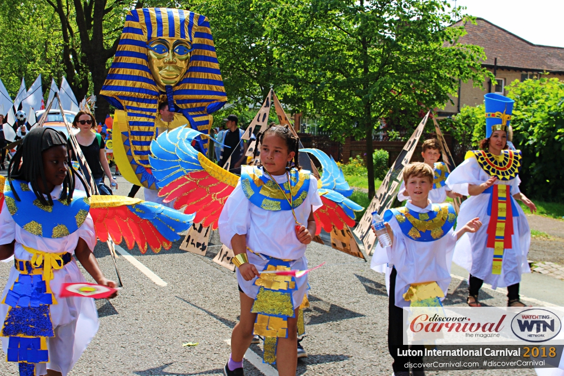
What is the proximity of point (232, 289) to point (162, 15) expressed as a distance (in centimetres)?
385

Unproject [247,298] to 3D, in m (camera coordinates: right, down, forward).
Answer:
(-0.20, 0.66, 3.09)

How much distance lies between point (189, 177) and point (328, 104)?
7116mm

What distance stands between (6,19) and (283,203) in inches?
1330

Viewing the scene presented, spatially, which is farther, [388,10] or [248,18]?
[248,18]

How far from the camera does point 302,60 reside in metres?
10.6

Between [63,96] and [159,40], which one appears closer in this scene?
[159,40]

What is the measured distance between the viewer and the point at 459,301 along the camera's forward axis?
16.6 feet

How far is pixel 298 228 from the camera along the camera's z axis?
2986 mm

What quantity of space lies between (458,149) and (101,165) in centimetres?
1374

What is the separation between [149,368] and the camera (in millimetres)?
3494

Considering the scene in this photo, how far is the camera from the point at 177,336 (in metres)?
4.05

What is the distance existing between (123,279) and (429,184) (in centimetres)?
350

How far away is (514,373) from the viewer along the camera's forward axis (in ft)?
11.7

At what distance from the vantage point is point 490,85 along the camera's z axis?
98.6ft

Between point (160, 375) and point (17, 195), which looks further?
point (160, 375)

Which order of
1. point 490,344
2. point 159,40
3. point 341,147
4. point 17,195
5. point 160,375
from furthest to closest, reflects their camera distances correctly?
point 341,147 → point 159,40 → point 490,344 → point 160,375 → point 17,195

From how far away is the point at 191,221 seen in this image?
3508 mm

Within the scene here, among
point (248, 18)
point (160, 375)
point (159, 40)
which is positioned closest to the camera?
point (160, 375)

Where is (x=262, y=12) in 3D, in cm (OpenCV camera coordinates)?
(-45, -415, 1230)

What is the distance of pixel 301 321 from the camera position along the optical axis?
319 centimetres

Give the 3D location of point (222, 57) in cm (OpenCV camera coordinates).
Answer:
(-205, -453, 1814)

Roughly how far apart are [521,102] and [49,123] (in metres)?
11.0
